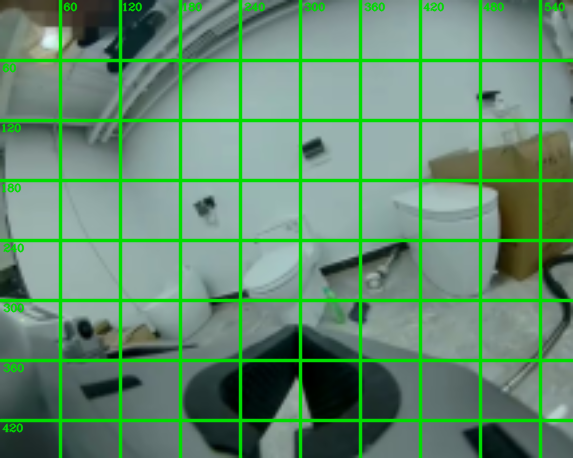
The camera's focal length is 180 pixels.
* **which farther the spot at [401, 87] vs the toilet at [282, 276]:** The spot at [401, 87].
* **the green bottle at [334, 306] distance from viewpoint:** 35 in.
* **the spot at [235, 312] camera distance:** 63 in.
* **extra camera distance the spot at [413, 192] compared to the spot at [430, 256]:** 10 in.
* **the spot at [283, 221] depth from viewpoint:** 50 in.
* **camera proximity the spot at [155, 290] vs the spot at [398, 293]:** The spot at [398, 293].
